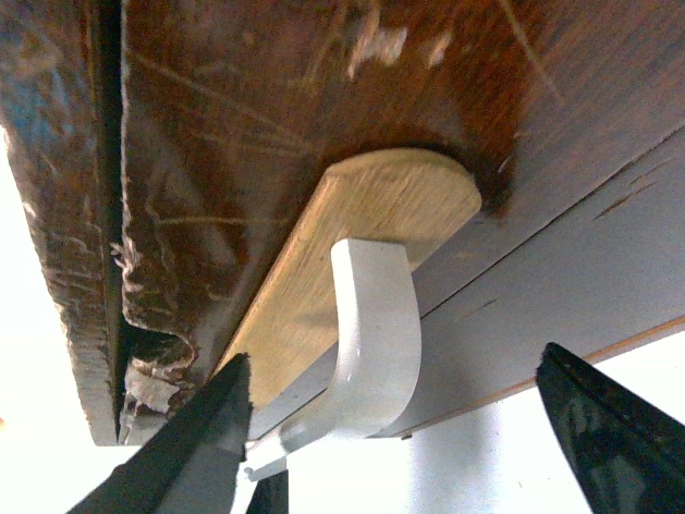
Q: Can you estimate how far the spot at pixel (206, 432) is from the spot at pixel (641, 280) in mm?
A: about 117 millimetres
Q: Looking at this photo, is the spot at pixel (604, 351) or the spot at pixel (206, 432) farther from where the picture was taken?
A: the spot at pixel (604, 351)
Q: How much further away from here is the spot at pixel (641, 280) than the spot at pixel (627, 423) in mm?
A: about 45 millimetres
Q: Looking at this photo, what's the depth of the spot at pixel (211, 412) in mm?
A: about 77 millimetres
